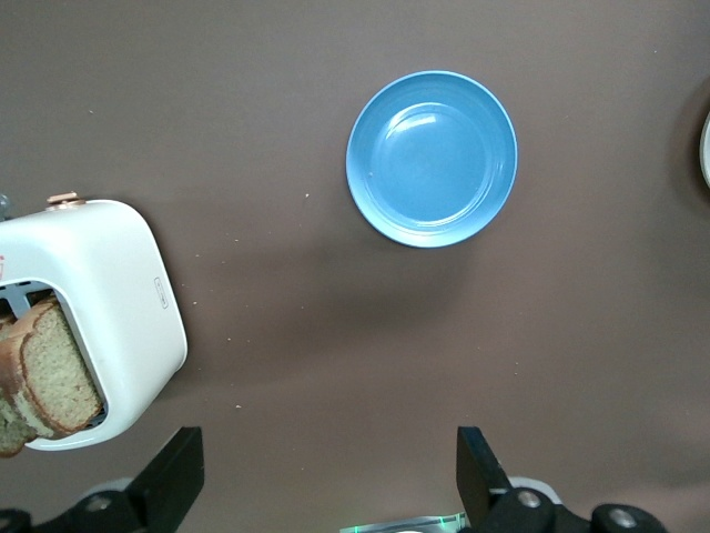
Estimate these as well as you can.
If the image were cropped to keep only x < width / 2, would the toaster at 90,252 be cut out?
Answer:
No.
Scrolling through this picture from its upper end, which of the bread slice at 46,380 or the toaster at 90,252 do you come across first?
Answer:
The toaster.
